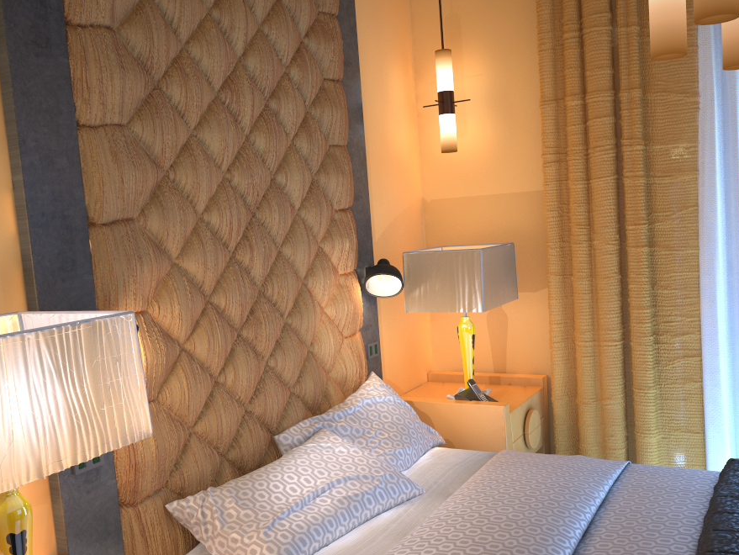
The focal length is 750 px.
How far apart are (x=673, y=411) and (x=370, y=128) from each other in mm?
2075

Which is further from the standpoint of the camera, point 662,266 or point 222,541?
point 662,266

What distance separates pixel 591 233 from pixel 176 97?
7.00 ft

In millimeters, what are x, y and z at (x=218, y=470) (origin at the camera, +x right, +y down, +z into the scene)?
(-542, 691, 2664)

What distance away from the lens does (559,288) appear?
3.80 metres

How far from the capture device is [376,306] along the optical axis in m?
3.74

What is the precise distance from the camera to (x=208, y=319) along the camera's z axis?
264cm

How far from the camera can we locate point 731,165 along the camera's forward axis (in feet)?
11.3

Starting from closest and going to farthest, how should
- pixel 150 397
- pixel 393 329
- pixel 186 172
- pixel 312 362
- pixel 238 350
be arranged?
pixel 150 397 → pixel 186 172 → pixel 238 350 → pixel 312 362 → pixel 393 329

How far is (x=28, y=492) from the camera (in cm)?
211

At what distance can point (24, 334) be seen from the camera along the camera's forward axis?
1.47 m

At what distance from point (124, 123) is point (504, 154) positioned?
2.28m

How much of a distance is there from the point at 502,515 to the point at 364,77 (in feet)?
7.61

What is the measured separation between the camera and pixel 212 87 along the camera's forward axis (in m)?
2.73

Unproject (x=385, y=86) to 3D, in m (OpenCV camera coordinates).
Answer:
(0.09, -1.02, 3.99)

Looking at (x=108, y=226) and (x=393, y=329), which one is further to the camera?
(x=393, y=329)

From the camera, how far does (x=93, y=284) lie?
7.42ft

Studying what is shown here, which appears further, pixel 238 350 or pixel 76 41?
pixel 238 350

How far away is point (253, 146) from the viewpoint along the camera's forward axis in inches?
115

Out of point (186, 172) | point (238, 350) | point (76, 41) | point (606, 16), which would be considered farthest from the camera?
point (606, 16)

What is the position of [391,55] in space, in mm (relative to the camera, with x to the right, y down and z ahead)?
(119, -1197, 4060)

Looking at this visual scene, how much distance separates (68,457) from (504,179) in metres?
3.02

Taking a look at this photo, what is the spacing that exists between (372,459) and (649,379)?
158 cm
